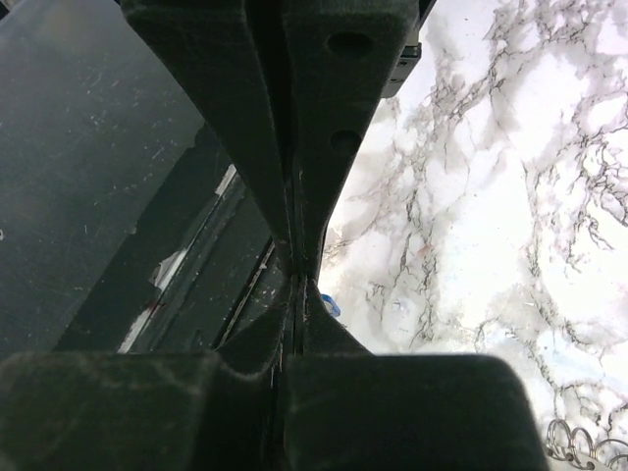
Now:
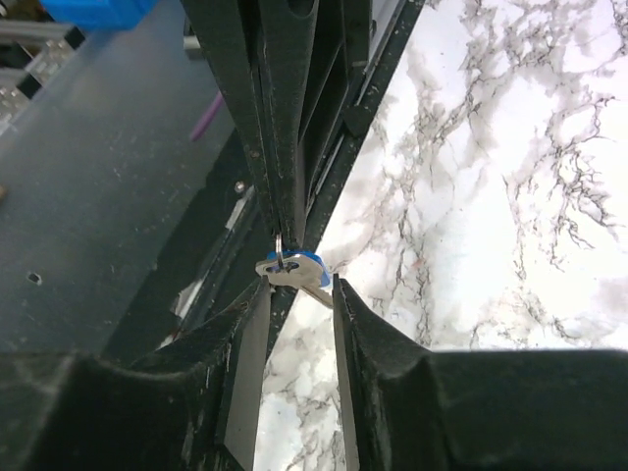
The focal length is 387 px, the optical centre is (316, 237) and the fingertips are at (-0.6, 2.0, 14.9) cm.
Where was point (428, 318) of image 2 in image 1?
[432, 311]
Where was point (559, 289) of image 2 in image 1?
[574, 291]
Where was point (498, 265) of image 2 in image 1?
[510, 259]
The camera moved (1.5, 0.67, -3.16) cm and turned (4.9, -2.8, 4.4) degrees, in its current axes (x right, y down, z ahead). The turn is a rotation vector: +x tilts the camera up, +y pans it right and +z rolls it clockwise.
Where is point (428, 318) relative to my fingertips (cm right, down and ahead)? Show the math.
Same point in image 1: (432, 311)
Lens distortion: small
Corrected for the turn = (432, 311) rotated by (-4.9, 2.8, -4.4) degrees = (462, 337)
Shift in x = 462 − 428 = 34 px
Pixels from centre = 462 − 316 = 146 px
Depth = (focal length × move right − pixels from centre × move ahead) / shift = (387 × 1.5 − 146 × (-3.16)) / 34 = (580.5 − (-461.36)) / 34 = 1041.86 / 34 = 30.6 cm
Right of the camera = (x − centre x) × depth / focal length = (428 − 316) × 30.6 / 387 = 8.9 cm
Down from the camera = (y − centre y) × depth / focal length = (318 − 237) × 30.6 / 387 = 6.4 cm
From the fingertips = (right, down, depth) − fingertips = (8.9, 6.4, 30.6) − (-0.6, 2.0, 14.9) = (9.5, 4.4, 15.7) cm
Between the fingers? no
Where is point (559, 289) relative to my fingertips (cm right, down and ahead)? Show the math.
Same point in image 1: (574, 291)
Lens distortion: small
Corrected for the turn = (574, 291) rotated by (-4.9, 2.8, -4.4) degrees = (611, 306)
Shift in x = 611 − 559 = 52 px
Pixels from centre = 611 − 316 = 295 px
Depth = (focal length × move right − pixels from centre × move ahead) / shift = (387 × 1.5 − 295 × (-3.16)) / 52 = (580.5 − (-932.2)) / 52 = 1512.7 / 52 = 29.1 cm
Right of the camera ≈ 18.6 cm
Down from the camera ≈ 4.0 cm
From the fingertips = (right, down, depth) − fingertips = (18.6, 4.0, 29.1) − (-0.6, 2.0, 14.9) = (19.2, 2.0, 14.2) cm
Between the fingers? no
